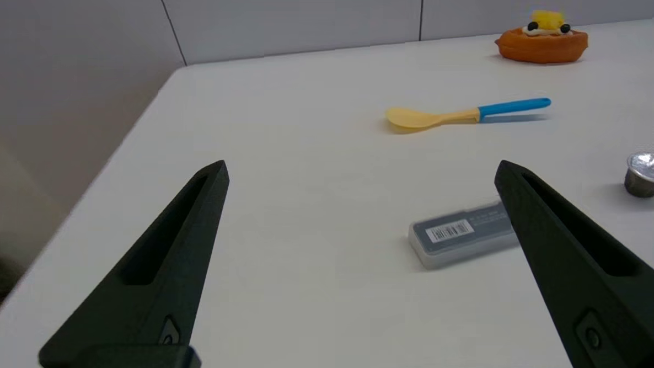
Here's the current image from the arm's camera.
In the comparison between pixel 368,279 and pixel 473,104, the closer to the camera is pixel 368,279.
Depth-wise, of the spoon near 464,115 and pixel 296,36, the nearer is the spoon near 464,115.
The direct distance between pixel 20,245 and pixel 473,104 works out to 110.5 centimetres.
The distance from the camera to pixel 438,260 comes out to 25.4 centimetres.
Comparing pixel 293,237 and pixel 20,245, the smaller distance from the camera belongs to pixel 293,237.
The distance between the lens and pixel 392,314 is 23.4 centimetres.
The segment joining the spoon near 464,115 and pixel 438,260 has a length of 20.4 centimetres.
